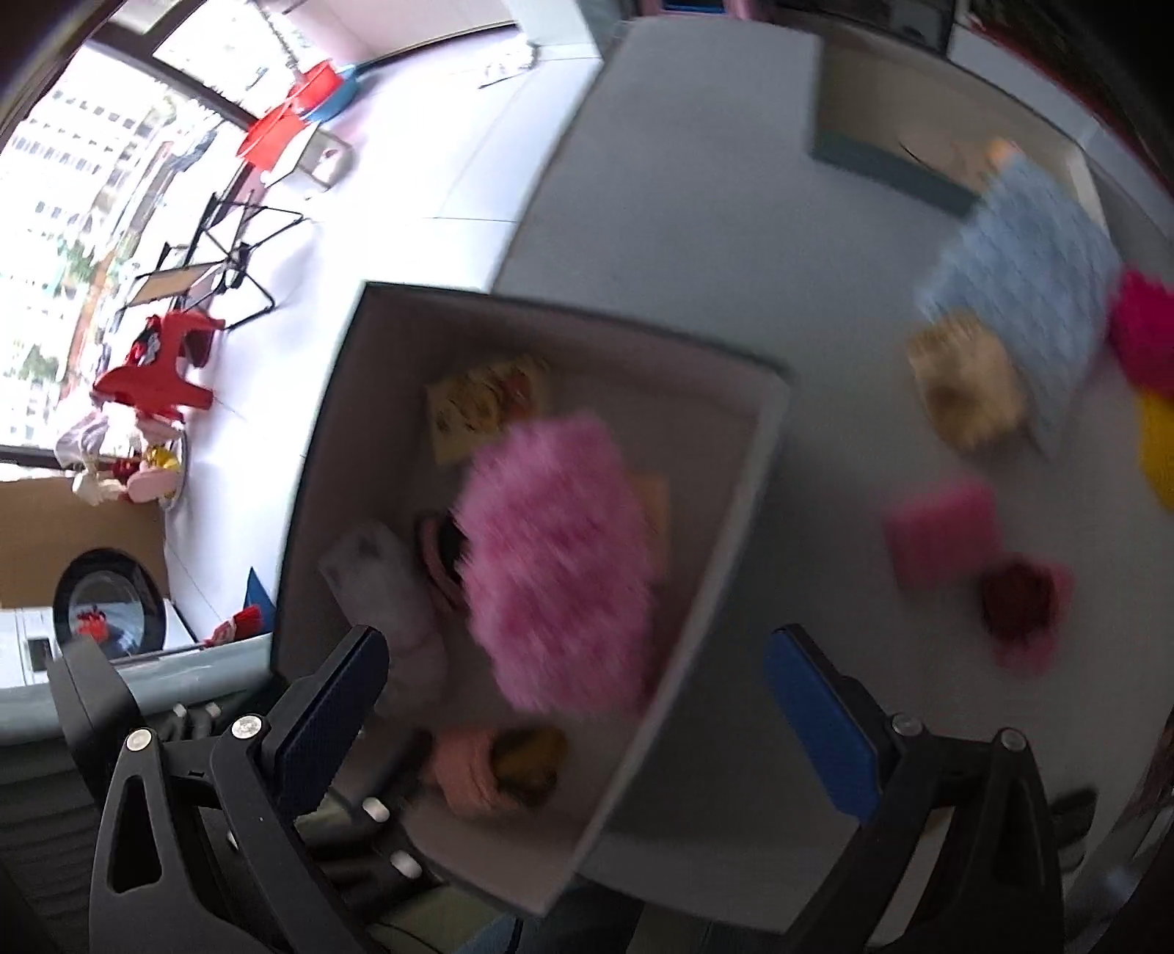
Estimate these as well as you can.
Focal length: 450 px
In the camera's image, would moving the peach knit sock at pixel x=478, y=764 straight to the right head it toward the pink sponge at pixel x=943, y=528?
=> yes
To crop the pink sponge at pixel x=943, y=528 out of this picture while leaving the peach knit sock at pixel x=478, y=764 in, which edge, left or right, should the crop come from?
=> right
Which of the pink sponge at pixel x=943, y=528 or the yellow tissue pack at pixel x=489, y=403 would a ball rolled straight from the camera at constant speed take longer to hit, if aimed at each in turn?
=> the yellow tissue pack
